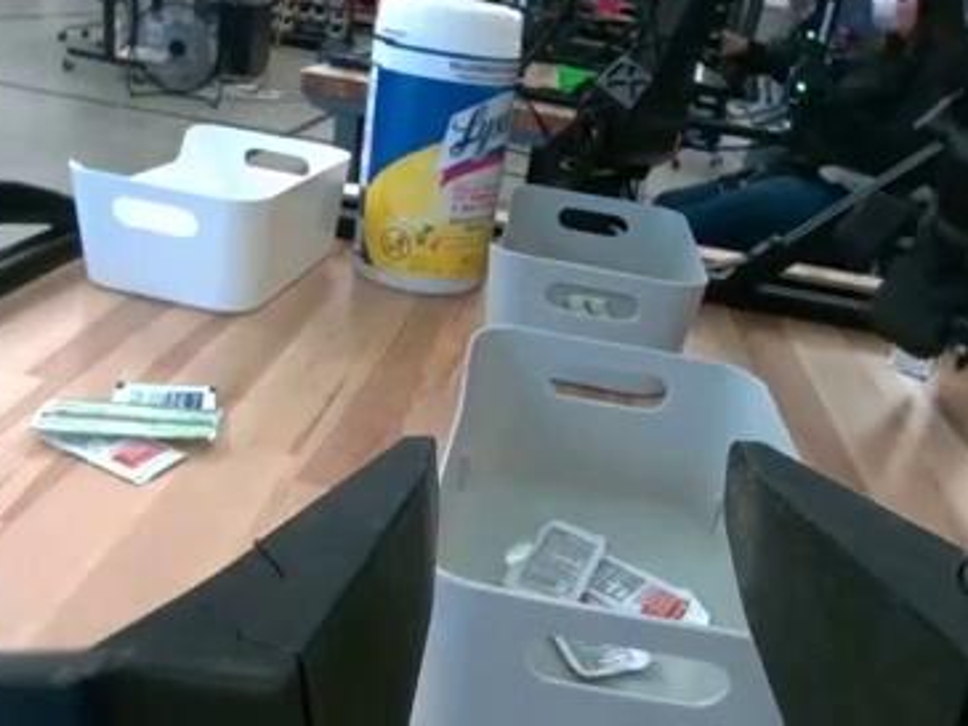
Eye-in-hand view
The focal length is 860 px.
| remaining stroke from the jaw tips to the small white packet seen at [131, 456] | 11.3 in |
| the small white packet seen at [131, 456] left or right of hand | left |
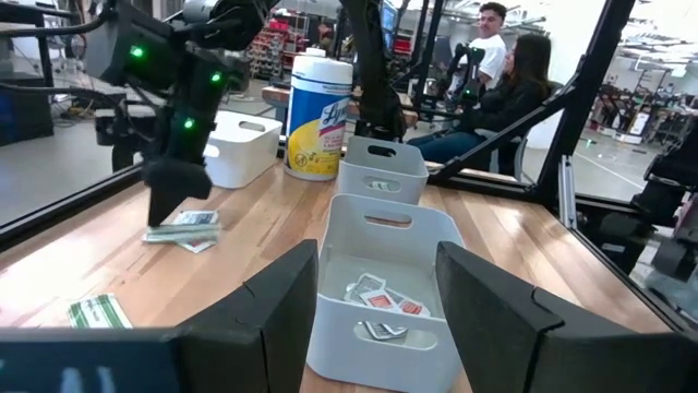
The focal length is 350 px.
| remaining stroke from the jaw tips to the white bin seen at [410, 364] | 4.5 in |
| the white bin seen at [410, 364] left or right of hand | right |
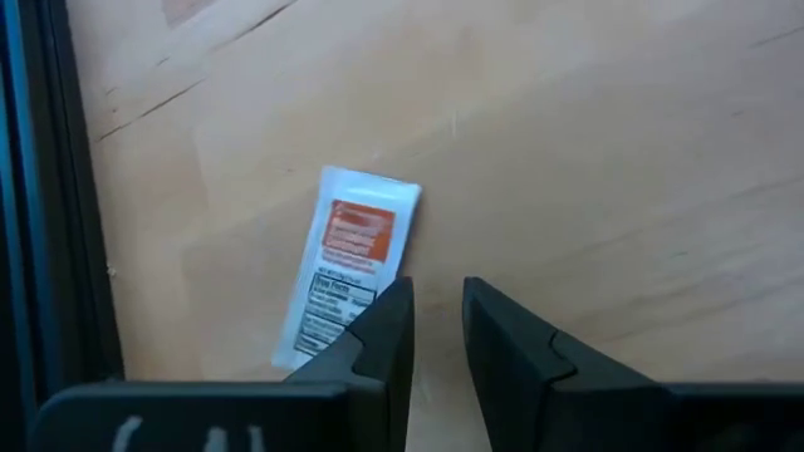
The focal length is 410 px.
| remaining stroke from the jaw tips to the small white packet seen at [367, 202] | 0.3 in |
| the small white packet left or right of hand | left |
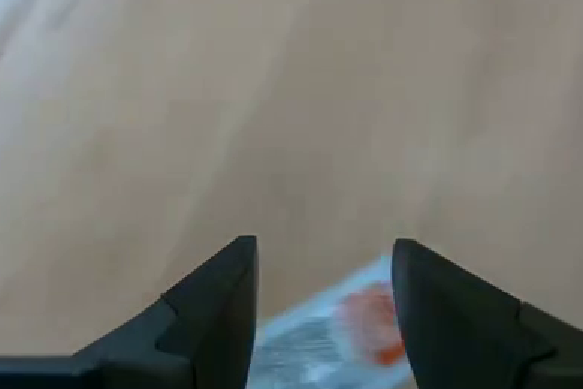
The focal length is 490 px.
| remaining stroke from the jaw tips to the small white packet | 0.7 in |
